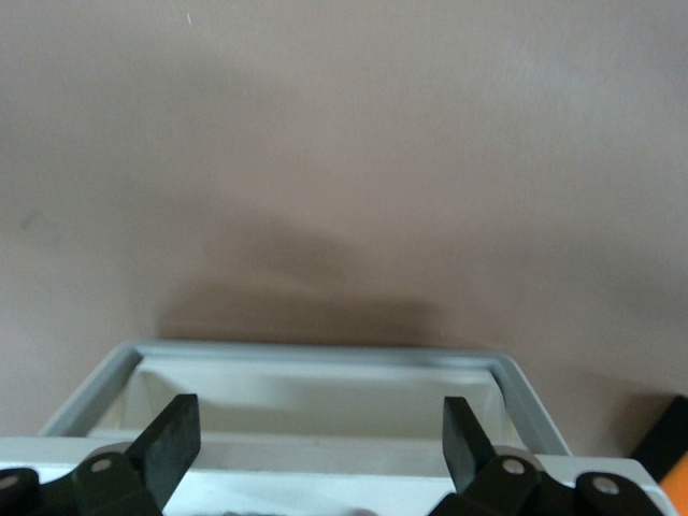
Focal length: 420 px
Which is farther away in this picture, the spot at <606, 337> or the spot at <522, 163>? Answer in JSON.
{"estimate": "spot at <606, 337>"}

Depth-wise, the spot at <423, 235> or the spot at <498, 482>: which comes first? Answer in JSON.
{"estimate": "spot at <498, 482>"}

More than 600 mm between the camera and the spot at <456, 196>? Answer in JSON.
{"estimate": false}

Give the depth of the spot at <157, 209> relative to the camera. I need it in millimetres. Answer in JSON.
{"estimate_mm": 274}

Let me know the depth of the spot at <377, 271>. I need it in millimetres. Answer in JSON.
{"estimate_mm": 284}

dist the spot at <606, 337> to the spot at <498, 482>? I need it in millimetres. Answer in JSON.
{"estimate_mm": 247}

